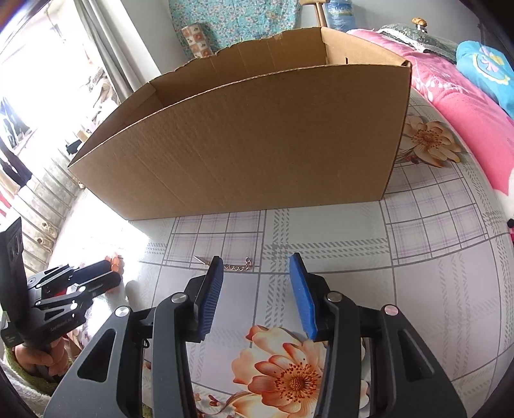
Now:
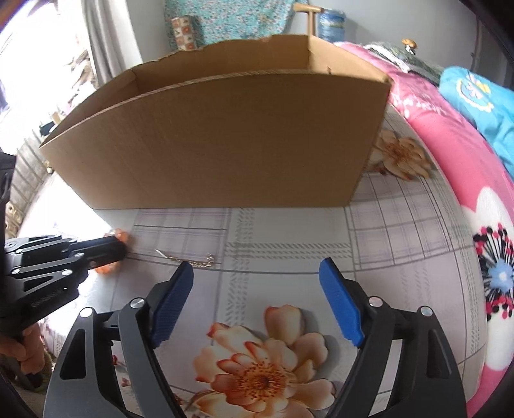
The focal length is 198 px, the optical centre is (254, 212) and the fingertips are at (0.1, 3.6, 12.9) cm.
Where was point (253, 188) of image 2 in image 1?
[286, 190]
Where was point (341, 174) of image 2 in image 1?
[374, 168]
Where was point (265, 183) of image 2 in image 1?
[298, 184]
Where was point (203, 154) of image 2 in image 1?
[233, 161]
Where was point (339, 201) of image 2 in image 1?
[373, 195]
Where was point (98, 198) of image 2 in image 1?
[132, 210]
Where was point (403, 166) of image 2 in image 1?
[434, 152]
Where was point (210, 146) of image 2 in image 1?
[238, 153]
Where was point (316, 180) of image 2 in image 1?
[349, 177]
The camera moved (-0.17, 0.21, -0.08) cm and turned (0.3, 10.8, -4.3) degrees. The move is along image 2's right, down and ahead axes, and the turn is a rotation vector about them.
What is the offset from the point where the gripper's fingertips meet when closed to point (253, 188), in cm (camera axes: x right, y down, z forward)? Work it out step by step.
Match in image 1: (286, 190)
Lens distortion: small
With the camera's turn undone = (286, 190) rotated by (-0.3, -10.8, 4.3) degrees = (250, 192)
Disparity in y = 192 − 188 = 4 px, too small to triangulate
Depth by eye ≈ 14.4 cm
Right of the camera = (x − centre x) × depth ÷ focal length = (253 − 254) × 14.4 ÷ 198 = -0.1 cm
Down from the camera = (y − centre y) × depth ÷ focal length = (188 − 212) × 14.4 ÷ 198 = -1.7 cm
From the fingertips = (right, down, depth) − fingertips = (-0.1, -1.7, 14.4) − (0.1, 3.6, 12.9) = (-0.2, -5.3, 1.5) cm
Between the fingers? no
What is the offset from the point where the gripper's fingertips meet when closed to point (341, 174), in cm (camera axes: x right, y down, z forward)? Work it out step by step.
Match in image 1: (374, 168)
Lens distortion: too large to triangulate
Depth by eye ≈ 12.4 cm
Right of the camera ≈ 5.9 cm
Down from the camera ≈ -2.6 cm
From the fingertips = (right, down, depth) − fingertips = (5.9, -2.6, 12.4) − (0.1, 3.6, 12.9) = (5.8, -6.2, -0.5) cm
Between the fingers? no
